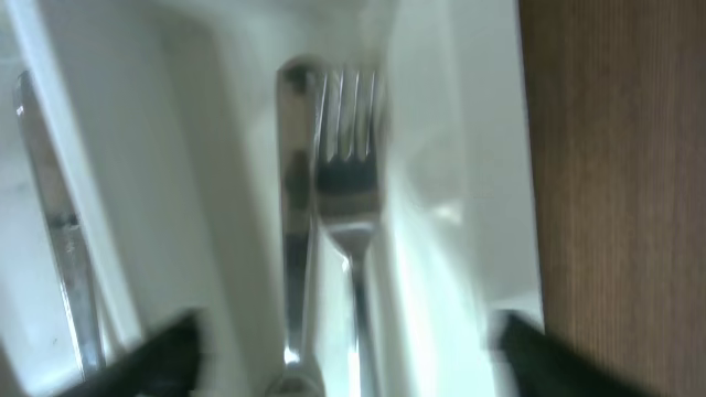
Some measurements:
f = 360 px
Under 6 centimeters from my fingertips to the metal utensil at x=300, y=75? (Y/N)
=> N
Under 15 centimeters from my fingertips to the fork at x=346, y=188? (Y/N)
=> Y
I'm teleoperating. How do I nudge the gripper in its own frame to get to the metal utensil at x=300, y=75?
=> left: 1.9 centimeters / up: 5.7 centimeters / forward: 7.1 centimeters
